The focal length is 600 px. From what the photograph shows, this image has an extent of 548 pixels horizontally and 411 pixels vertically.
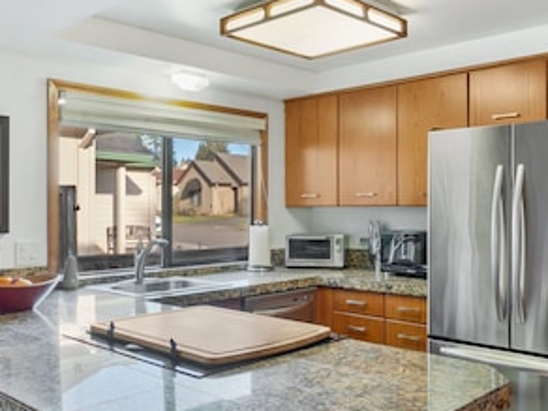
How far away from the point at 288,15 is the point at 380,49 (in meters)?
1.16

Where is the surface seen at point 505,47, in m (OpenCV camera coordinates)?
(1.22, -0.83, 3.11)

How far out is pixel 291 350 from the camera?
173cm

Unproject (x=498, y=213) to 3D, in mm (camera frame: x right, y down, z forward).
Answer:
(1008, 35, 2620)

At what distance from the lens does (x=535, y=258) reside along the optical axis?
250 cm

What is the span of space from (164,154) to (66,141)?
2.17 feet

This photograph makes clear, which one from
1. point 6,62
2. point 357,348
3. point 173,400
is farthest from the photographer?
point 6,62

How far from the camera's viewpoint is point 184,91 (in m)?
3.72

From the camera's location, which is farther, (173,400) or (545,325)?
(545,325)

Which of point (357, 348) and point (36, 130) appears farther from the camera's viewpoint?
point (36, 130)

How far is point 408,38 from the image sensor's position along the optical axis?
324cm

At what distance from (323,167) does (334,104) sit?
43 centimetres

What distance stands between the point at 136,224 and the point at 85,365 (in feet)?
6.87

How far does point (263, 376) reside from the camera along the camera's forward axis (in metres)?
1.50

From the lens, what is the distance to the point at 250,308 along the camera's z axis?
3.21m

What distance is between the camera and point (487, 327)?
267cm

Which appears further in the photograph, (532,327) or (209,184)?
(209,184)

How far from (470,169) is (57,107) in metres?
2.08

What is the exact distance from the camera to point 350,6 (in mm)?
2456

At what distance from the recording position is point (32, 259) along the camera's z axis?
10.1 feet

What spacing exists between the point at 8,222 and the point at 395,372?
220 cm

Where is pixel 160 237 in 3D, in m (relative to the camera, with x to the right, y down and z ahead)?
(-0.69, 0.20, 3.77)

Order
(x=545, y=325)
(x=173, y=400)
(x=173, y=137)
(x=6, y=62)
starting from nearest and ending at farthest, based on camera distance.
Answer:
(x=173, y=400), (x=545, y=325), (x=6, y=62), (x=173, y=137)
